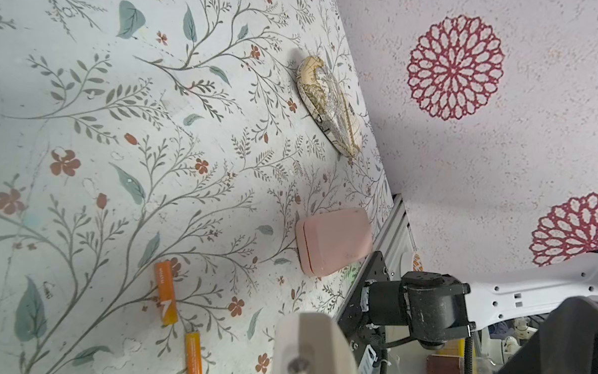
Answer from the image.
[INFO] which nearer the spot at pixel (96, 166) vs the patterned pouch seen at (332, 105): spot at pixel (96, 166)
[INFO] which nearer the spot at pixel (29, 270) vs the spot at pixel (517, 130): spot at pixel (29, 270)
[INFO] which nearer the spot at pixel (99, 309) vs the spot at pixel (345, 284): spot at pixel (99, 309)
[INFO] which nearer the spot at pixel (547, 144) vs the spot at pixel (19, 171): spot at pixel (19, 171)
